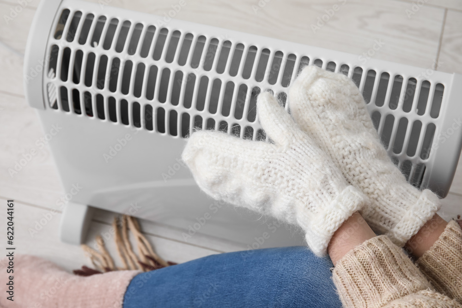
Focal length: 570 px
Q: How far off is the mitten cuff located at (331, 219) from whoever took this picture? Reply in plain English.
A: I'd say 694 mm.
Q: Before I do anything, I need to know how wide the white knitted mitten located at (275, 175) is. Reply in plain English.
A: 121 mm or so.
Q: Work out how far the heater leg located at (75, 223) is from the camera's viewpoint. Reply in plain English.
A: I'd estimate 1131 mm.
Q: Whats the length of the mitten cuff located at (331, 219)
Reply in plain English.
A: Roughly 91 mm.
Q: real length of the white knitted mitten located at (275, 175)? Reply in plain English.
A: Best guess, 231 mm.
